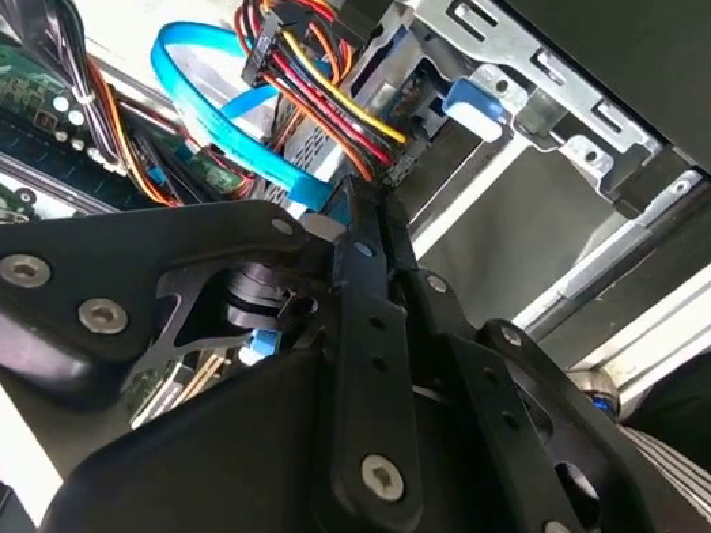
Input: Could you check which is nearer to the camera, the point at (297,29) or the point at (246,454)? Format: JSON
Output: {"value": "point at (246,454)"}
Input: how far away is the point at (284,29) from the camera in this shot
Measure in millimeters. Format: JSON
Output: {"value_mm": 140}
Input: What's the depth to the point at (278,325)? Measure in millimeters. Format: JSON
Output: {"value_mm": 107}
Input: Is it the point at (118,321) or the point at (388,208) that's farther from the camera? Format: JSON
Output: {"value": "point at (388,208)"}
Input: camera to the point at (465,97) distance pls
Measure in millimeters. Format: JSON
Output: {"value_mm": 139}
